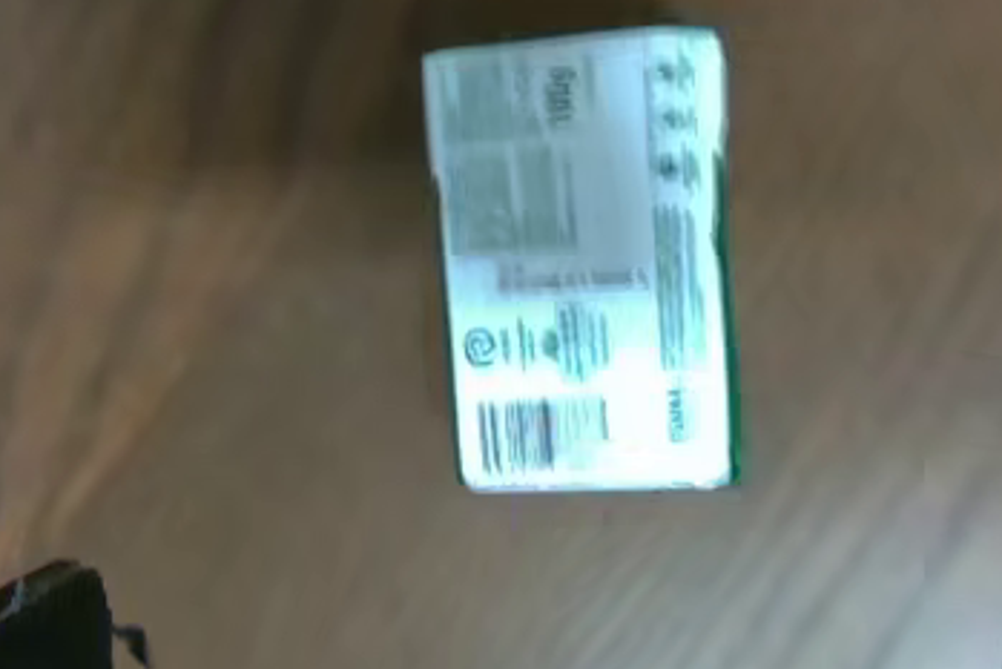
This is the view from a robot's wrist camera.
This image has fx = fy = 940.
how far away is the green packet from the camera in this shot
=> Roughly 6.8 in from the viewpoint.
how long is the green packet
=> About 3.3 in.
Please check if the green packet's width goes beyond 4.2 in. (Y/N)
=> N.
